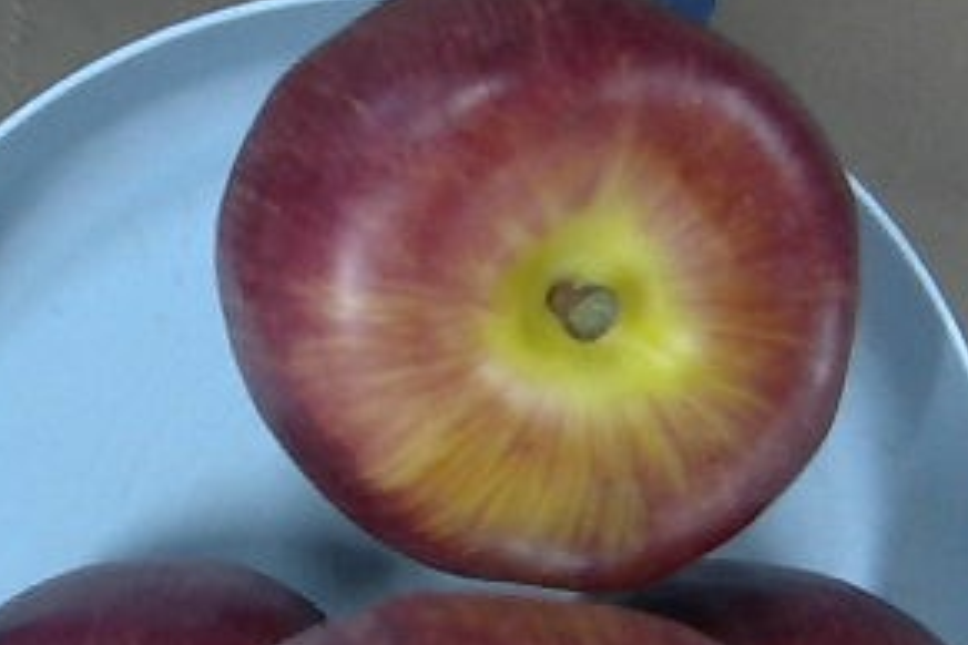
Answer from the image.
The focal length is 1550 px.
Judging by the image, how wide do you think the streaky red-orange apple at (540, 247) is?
7.5 cm.
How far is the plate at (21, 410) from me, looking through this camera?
23.5 cm.
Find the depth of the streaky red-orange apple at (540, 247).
16.7 cm.
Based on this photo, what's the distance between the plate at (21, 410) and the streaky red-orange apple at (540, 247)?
10.0 cm.
